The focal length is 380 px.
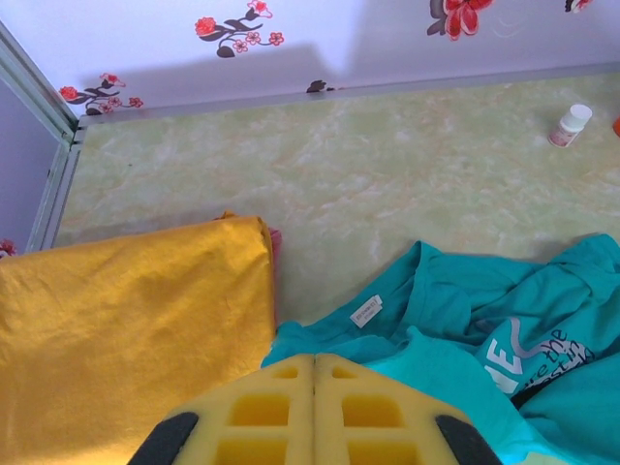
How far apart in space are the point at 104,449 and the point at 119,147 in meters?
0.399

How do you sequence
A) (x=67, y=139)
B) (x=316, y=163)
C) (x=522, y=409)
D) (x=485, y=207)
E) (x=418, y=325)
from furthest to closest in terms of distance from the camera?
(x=67, y=139)
(x=316, y=163)
(x=485, y=207)
(x=418, y=325)
(x=522, y=409)

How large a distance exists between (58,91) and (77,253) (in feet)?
1.113

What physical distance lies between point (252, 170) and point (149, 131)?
0.176m

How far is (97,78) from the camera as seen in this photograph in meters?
0.550

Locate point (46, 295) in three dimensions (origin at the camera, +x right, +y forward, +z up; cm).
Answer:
(-24.7, 35.3, -6.0)

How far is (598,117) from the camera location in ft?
1.709

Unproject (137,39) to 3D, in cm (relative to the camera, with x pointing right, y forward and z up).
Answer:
(-23.1, 50.4, 25.8)

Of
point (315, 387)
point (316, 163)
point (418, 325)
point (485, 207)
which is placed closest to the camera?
point (315, 387)

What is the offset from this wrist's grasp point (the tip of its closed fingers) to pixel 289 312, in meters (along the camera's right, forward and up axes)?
(-0.024, 0.316, -0.057)

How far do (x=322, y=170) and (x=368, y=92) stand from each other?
17.0 centimetres

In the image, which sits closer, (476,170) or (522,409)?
(522,409)

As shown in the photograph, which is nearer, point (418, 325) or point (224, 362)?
point (224, 362)

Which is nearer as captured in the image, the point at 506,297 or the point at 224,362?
the point at 224,362

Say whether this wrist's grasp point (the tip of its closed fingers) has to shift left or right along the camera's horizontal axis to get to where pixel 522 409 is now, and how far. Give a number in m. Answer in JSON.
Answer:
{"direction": "right", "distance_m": 0.178}

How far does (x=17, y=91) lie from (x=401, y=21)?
53.7 cm

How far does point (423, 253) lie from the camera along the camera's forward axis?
1.372 ft

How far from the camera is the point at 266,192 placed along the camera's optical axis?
0.490 meters

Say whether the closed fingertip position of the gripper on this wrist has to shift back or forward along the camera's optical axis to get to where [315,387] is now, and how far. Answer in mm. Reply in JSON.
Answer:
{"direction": "back", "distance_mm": 22}

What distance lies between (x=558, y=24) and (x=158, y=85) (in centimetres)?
58.4

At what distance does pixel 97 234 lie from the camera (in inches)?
18.59

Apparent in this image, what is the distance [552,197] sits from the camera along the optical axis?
46.4cm

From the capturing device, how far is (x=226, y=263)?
0.362 meters

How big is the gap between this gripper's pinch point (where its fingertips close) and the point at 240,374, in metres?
0.256

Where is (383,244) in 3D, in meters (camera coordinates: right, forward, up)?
(0.085, 0.445, -0.015)

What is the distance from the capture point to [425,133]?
52.4 centimetres

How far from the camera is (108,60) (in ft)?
1.728
